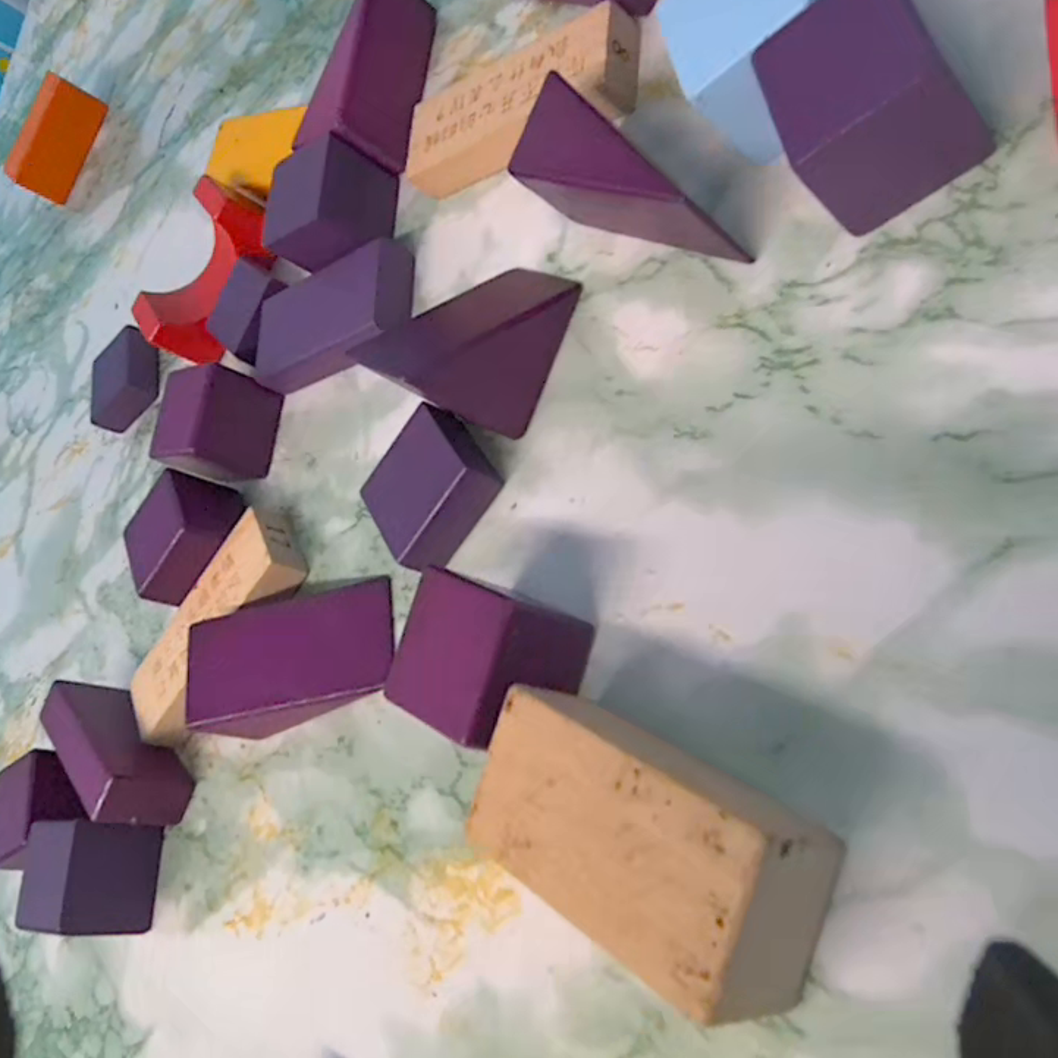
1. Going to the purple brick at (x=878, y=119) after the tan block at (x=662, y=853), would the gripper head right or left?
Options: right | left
right
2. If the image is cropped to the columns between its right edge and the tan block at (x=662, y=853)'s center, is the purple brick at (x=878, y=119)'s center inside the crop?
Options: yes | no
yes
